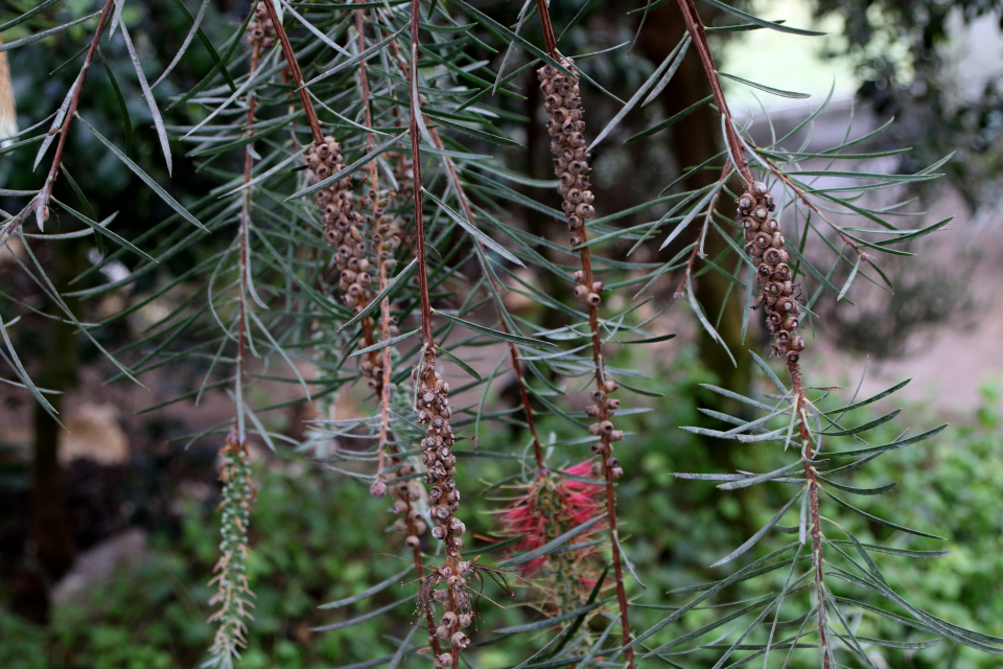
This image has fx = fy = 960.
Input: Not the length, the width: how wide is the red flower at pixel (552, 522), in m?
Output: About 0.052 m.
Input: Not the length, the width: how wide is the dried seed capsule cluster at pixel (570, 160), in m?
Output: About 0.014 m.
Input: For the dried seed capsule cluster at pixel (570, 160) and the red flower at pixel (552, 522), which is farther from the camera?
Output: The red flower.
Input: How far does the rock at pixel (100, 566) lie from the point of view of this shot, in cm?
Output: About 214.0 cm.
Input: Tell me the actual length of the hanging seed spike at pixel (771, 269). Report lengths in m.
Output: About 0.068 m.
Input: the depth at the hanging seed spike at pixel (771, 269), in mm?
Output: About 355 mm.
